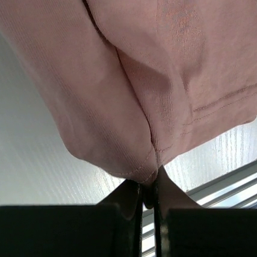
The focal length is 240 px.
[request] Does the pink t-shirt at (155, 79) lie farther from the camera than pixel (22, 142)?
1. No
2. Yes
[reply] 1
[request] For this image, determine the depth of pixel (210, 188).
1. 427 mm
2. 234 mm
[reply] 2
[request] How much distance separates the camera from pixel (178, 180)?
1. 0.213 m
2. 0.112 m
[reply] 1
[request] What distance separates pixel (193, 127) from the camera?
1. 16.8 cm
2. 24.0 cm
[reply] 1
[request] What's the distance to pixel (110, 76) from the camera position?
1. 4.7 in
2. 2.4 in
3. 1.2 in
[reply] 1
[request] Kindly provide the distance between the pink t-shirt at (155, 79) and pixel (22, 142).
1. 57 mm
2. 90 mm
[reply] 2
